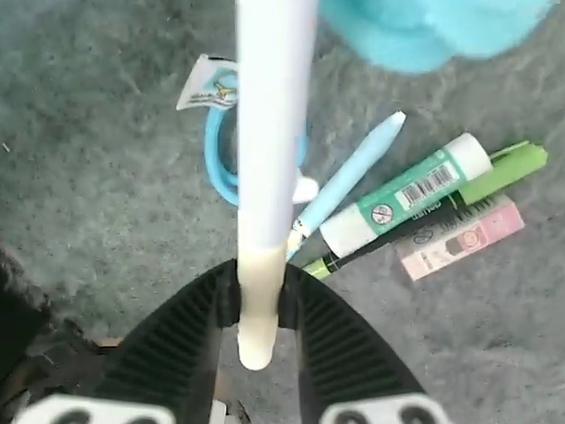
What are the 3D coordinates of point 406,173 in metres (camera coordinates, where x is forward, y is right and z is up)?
(0.192, 0.057, 0.018)

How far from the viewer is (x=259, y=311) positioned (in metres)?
0.13

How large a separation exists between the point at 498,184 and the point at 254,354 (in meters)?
0.14

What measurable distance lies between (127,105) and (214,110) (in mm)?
40

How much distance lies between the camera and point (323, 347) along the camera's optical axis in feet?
0.32

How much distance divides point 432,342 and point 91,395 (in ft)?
0.71

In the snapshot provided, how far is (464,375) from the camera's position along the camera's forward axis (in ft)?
0.85

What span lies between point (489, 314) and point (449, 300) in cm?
2.7

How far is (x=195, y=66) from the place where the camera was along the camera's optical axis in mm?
141

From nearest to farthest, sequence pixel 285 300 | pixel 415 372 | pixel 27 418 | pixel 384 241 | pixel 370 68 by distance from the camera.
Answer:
pixel 27 418 < pixel 285 300 < pixel 370 68 < pixel 384 241 < pixel 415 372

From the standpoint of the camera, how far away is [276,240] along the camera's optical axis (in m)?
0.12

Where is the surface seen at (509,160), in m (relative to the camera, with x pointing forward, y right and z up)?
(0.189, 0.104, 0.023)

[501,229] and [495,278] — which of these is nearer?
[501,229]

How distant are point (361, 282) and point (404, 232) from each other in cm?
4.1

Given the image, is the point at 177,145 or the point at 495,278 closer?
the point at 177,145

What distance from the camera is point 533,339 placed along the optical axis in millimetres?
246

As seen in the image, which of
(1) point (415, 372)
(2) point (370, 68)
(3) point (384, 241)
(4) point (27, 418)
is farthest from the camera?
(1) point (415, 372)

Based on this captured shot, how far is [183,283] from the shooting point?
23.4 centimetres

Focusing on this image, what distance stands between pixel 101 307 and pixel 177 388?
7.11 inches

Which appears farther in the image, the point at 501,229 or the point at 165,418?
the point at 501,229

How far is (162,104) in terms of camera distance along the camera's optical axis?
0.19 m

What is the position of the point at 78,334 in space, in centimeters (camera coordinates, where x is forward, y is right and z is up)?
(25.0, -12.1, -7.2)

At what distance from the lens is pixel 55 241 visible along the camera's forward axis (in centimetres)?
22.2
